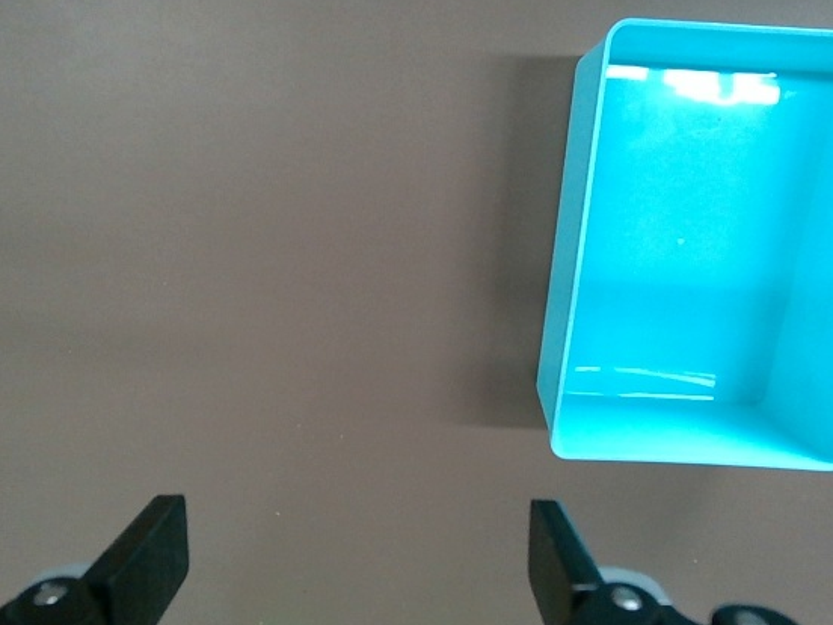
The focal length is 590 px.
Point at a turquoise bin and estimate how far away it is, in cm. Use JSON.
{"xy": [711, 334], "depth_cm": 52.9}
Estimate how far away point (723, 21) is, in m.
0.464
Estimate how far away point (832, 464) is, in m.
0.457
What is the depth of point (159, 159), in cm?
49.5
